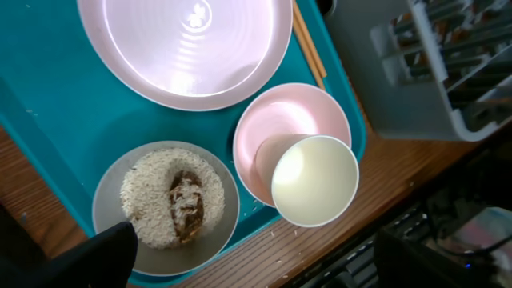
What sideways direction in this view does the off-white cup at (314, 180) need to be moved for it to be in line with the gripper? Left.
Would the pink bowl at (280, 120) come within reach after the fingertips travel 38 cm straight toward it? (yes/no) Yes.
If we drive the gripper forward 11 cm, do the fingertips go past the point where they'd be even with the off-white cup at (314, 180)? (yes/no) No.
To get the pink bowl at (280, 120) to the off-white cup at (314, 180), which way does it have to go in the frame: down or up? Down.
